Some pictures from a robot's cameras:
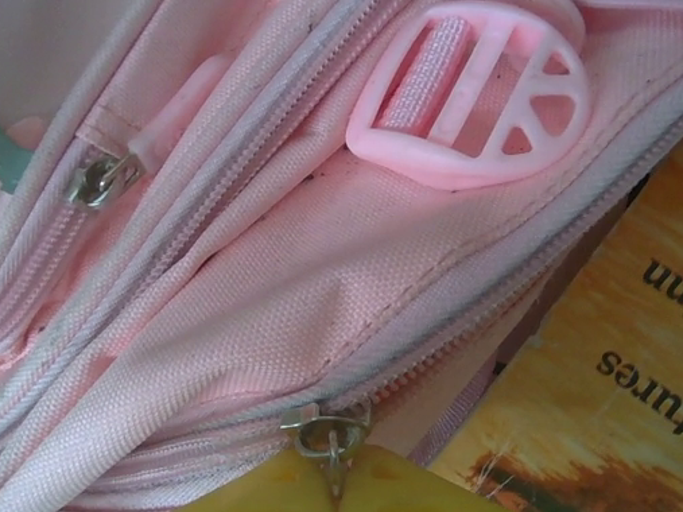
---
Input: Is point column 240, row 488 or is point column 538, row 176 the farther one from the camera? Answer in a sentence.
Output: Of point column 240, row 488 and point column 538, row 176, the more remote from the camera is point column 538, row 176.
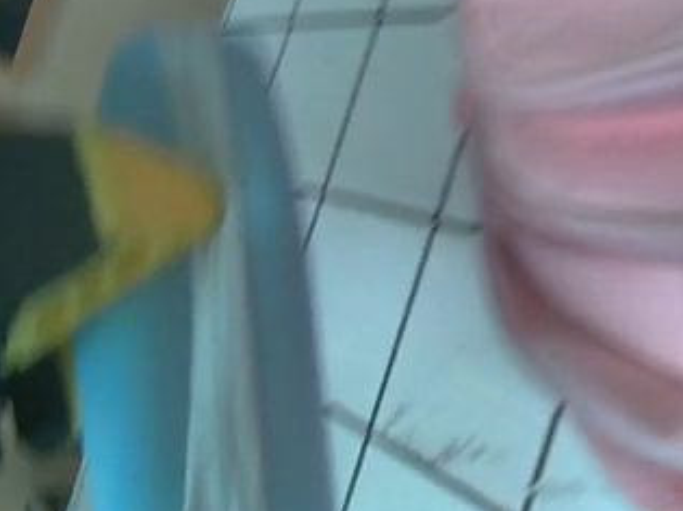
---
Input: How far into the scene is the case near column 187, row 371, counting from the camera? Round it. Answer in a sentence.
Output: The depth of the case near column 187, row 371 is 20 centimetres.
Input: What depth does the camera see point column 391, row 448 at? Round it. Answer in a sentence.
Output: The camera's distance to point column 391, row 448 comes out to 37 centimetres.
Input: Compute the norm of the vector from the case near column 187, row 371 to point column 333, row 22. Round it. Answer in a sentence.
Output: As the crow flies, the case near column 187, row 371 to point column 333, row 22 is 35 centimetres.
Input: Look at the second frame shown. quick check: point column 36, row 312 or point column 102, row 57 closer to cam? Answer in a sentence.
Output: Between point column 36, row 312 and point column 102, row 57, the one closer to the camera is point column 36, row 312.
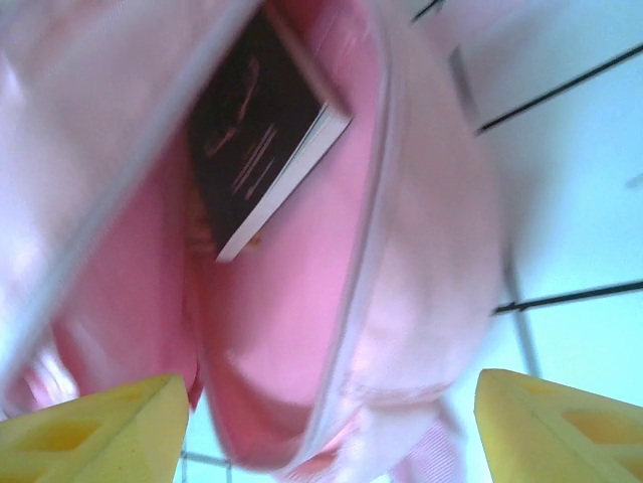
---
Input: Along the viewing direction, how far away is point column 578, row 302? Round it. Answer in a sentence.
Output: Looking through the camera, point column 578, row 302 is about 18 centimetres away.
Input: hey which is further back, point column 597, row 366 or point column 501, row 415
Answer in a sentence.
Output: Checking point column 597, row 366 against point column 501, row 415, the farther from the camera turns out to be point column 597, row 366.
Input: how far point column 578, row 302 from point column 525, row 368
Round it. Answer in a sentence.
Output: The 3D distance between point column 578, row 302 and point column 525, row 368 comes to 4 centimetres.
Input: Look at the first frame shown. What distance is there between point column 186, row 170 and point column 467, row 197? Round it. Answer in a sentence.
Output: A string stretched from point column 186, row 170 to point column 467, row 197 would measure 6 centimetres.
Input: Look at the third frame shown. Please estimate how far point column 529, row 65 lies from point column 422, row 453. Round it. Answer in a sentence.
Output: A straight line from point column 529, row 65 to point column 422, row 453 would be 22 centimetres long.
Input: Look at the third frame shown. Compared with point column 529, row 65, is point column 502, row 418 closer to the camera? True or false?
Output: true
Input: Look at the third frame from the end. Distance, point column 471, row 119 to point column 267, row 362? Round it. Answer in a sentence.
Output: The actual distance between point column 471, row 119 and point column 267, row 362 is close to 6 centimetres.
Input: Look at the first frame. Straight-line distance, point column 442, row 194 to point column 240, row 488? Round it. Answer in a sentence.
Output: Going straight from point column 442, row 194 to point column 240, row 488 covers 6 centimetres.
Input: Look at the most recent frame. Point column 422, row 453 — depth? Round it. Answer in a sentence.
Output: The z-distance from the camera to point column 422, row 453 is 23 centimetres.
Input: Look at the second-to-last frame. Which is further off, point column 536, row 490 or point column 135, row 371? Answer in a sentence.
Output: Comparing point column 536, row 490 with point column 135, row 371, the object at greater depth is point column 536, row 490.
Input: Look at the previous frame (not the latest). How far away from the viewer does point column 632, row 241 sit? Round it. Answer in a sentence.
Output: Point column 632, row 241 appears at a camera distance of 19 centimetres.
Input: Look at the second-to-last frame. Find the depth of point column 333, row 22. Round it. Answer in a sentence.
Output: Along the camera's viewing axis, point column 333, row 22 is 51 centimetres out.
